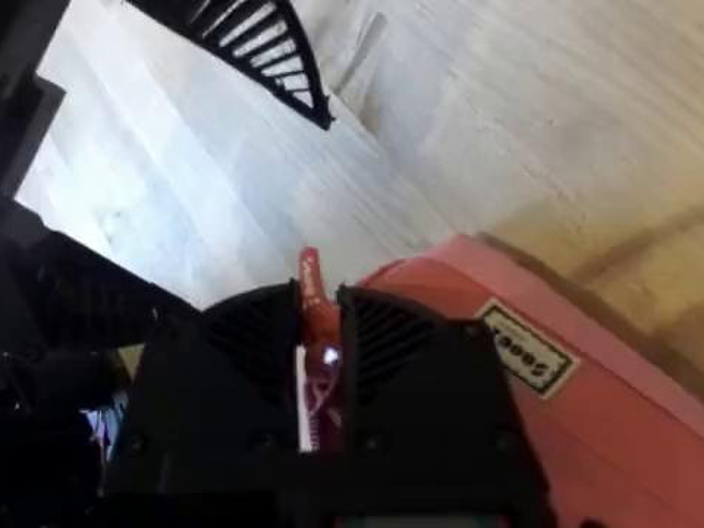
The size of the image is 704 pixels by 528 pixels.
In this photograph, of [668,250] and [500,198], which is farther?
[500,198]

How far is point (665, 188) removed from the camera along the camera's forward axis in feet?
0.677

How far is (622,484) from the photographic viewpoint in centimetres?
16.5

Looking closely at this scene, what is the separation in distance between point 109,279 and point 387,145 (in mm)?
148

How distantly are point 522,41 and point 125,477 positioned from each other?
22.1cm

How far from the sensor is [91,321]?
0.210m

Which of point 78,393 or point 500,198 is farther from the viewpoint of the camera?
point 78,393

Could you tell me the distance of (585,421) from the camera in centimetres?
19.3

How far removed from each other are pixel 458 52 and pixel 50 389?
375 millimetres

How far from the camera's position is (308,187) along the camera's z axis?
1.004 ft

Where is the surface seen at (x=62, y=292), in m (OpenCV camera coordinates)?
(-0.113, 0.011, 0.201)

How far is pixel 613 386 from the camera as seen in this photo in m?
0.196

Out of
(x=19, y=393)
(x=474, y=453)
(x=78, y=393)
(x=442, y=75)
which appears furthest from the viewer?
(x=78, y=393)

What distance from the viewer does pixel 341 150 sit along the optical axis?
29.1 cm

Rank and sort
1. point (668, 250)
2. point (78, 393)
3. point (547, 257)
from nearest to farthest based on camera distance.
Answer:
point (668, 250) < point (547, 257) < point (78, 393)

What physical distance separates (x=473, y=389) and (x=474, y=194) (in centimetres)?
14.1

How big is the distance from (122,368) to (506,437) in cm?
39.2

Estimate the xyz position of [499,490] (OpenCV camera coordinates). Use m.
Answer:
(0.027, 0.042, 0.102)

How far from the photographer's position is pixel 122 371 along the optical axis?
1.421 feet

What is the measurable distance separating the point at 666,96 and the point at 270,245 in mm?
211

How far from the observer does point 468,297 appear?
0.214 metres

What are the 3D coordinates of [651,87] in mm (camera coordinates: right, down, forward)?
(111, -66, 207)
